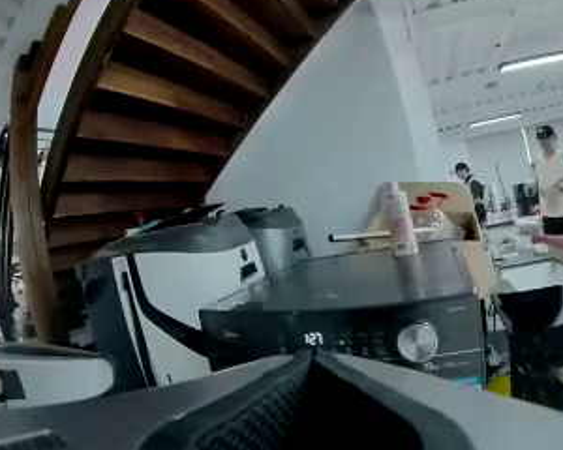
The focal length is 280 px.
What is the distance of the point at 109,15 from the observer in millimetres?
986

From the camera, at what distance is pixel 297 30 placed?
5.565ft

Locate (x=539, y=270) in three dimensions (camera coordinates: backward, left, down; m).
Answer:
(-1.042, -1.225, 0.232)

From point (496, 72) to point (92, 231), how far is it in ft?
16.71

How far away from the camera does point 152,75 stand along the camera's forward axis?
1.40 meters

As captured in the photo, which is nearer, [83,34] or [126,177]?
[83,34]

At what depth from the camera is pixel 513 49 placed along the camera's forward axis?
2566mm

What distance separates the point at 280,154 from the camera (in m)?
2.10

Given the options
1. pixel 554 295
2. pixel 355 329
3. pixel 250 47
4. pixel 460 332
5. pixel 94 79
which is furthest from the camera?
pixel 250 47

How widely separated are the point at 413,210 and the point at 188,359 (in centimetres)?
103.8

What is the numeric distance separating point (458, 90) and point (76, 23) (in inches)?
177.59

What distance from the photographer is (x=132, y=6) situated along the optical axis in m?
0.94

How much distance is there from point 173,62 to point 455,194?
174.9 cm

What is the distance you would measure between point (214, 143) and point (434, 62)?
2.96 metres

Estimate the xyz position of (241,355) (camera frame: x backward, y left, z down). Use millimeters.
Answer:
(-597, 92, 286)

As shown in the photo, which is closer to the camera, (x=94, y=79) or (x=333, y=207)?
(x=94, y=79)

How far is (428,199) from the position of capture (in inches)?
43.93

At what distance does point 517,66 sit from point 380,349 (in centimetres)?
385.5

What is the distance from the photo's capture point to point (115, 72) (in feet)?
3.92

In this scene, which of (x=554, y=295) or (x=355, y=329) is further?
(x=554, y=295)

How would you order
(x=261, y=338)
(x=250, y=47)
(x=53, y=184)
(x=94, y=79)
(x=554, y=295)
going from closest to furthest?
1. (x=261, y=338)
2. (x=554, y=295)
3. (x=94, y=79)
4. (x=53, y=184)
5. (x=250, y=47)

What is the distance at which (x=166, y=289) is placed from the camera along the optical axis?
904mm

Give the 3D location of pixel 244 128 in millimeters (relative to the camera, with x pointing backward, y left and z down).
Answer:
(-2143, 292, -748)
